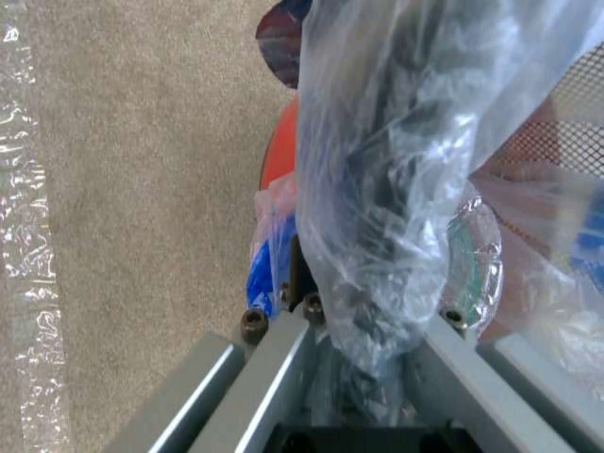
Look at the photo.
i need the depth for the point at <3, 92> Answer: about 307 mm
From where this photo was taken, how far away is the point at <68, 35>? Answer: about 324 mm
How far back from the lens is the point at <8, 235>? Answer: about 307 mm
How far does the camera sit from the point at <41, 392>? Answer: about 315 mm
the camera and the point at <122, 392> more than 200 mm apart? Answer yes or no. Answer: yes
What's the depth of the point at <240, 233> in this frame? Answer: about 378 mm
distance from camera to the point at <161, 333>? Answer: about 350 mm
